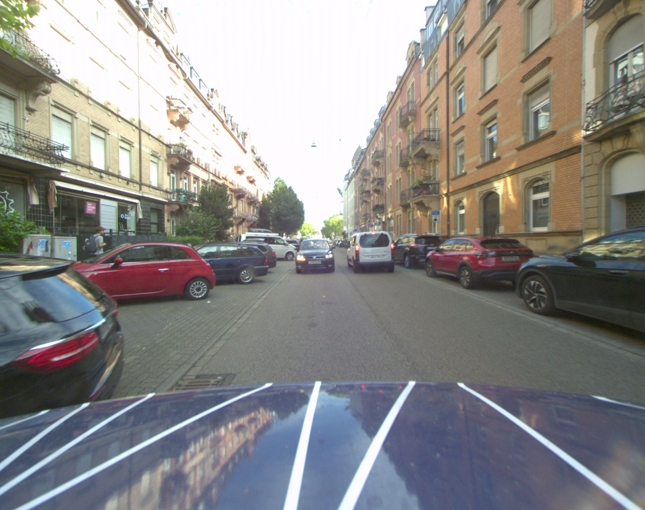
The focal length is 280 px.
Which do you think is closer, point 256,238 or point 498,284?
point 498,284

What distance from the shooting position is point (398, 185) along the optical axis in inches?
1127

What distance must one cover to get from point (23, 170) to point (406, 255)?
16671 mm

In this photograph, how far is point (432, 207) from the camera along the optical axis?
18.1 meters

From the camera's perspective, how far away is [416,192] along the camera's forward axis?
20.0 meters

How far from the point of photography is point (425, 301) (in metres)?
7.28

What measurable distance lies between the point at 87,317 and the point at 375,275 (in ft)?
36.3

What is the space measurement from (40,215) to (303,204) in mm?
52319

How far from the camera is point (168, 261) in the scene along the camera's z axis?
6.57 metres

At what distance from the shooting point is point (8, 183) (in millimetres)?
10242

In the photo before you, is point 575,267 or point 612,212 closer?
point 575,267

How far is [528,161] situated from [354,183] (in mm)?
54946

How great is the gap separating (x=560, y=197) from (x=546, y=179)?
90cm

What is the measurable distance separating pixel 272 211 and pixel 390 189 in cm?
2631

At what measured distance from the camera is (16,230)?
7.12 metres

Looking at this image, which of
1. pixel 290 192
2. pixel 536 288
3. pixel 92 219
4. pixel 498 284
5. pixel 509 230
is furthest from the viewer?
pixel 290 192

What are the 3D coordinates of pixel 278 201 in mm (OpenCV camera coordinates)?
(-8081, -9727, 50376)

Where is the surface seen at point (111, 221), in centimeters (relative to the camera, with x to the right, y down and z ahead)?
(-1217, -194, 1575)

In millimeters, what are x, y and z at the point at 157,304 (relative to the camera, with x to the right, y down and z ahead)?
(-3886, 1142, 6513)

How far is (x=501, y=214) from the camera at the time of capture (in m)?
12.3

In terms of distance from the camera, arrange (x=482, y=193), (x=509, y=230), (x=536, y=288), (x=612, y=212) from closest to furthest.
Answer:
(x=536, y=288)
(x=612, y=212)
(x=509, y=230)
(x=482, y=193)

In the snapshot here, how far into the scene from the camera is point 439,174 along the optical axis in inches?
713

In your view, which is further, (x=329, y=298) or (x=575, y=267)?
(x=329, y=298)
